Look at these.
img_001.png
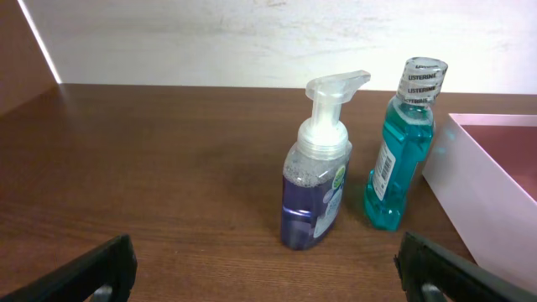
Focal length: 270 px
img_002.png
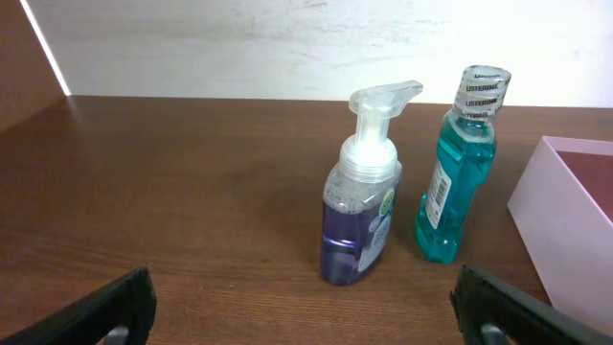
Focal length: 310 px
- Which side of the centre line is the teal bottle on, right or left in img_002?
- right
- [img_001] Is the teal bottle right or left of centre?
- right
